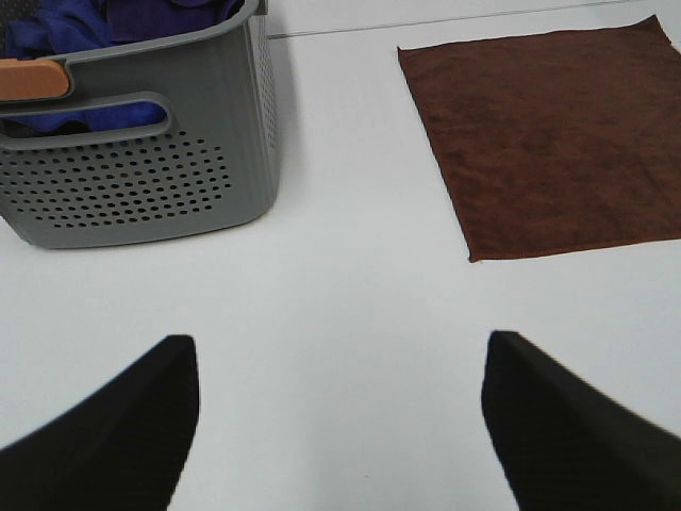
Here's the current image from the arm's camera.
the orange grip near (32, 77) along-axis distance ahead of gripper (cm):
22.6
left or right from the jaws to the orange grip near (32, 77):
left
